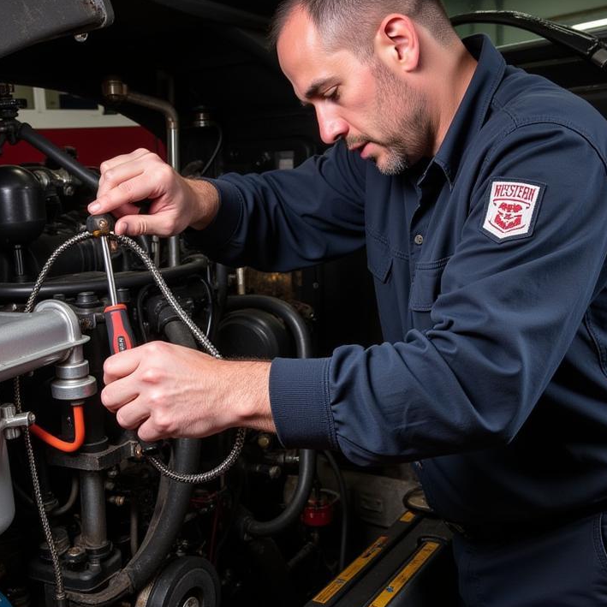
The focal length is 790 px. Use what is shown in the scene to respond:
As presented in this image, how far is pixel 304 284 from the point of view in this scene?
1958 mm

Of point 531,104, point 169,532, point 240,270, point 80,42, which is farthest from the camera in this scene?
point 240,270

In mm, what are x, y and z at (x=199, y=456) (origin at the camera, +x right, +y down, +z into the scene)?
(-180, 264, 1345)

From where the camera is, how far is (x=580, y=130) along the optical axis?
101cm

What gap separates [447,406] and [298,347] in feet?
2.69

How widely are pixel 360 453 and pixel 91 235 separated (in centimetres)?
55

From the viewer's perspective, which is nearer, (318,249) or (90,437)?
(90,437)

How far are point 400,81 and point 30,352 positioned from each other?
0.67 m

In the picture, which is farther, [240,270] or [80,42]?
[240,270]

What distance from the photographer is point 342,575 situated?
1.42 meters

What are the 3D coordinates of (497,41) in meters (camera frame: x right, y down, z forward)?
(0.49, -0.65, 1.98)

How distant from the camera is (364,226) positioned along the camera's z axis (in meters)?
1.62

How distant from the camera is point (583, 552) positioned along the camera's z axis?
121 cm

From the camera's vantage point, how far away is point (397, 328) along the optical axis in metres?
1.44

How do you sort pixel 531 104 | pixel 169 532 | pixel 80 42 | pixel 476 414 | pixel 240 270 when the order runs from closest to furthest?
1. pixel 476 414
2. pixel 531 104
3. pixel 169 532
4. pixel 80 42
5. pixel 240 270

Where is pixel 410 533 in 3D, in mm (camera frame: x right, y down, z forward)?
(217, 466, 1578)

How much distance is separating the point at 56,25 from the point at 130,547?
0.88 metres

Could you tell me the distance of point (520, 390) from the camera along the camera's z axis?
865 mm

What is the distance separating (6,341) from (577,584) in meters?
0.92

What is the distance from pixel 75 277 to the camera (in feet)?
4.37

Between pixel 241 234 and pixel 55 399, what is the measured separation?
0.50 m

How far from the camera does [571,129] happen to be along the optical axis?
999 mm

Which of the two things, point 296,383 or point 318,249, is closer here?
point 296,383
